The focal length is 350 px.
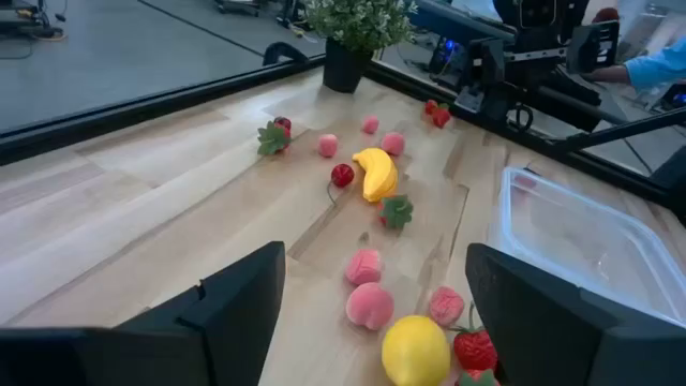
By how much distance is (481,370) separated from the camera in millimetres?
232

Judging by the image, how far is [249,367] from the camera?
78mm

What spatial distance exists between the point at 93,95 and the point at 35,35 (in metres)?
0.931

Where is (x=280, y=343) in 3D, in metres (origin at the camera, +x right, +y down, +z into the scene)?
(-0.041, 0.091, 0.215)

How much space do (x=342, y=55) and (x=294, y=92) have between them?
0.151 metres

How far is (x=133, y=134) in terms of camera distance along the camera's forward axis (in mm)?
335

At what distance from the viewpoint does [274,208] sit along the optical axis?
303mm

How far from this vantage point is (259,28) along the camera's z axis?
3641 millimetres

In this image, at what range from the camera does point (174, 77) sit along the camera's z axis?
237.2cm

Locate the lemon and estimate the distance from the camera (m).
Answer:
(415,351), 0.194 m

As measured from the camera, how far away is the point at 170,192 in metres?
0.289

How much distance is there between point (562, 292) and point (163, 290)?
0.227 metres

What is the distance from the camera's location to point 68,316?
199mm

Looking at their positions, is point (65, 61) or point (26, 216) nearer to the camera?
point (26, 216)

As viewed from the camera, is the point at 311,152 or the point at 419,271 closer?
the point at 419,271

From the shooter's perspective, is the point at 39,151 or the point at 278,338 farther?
the point at 39,151

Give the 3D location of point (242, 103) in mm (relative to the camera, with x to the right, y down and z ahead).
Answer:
(-128, -116, 429)

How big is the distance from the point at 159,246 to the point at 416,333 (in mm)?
187
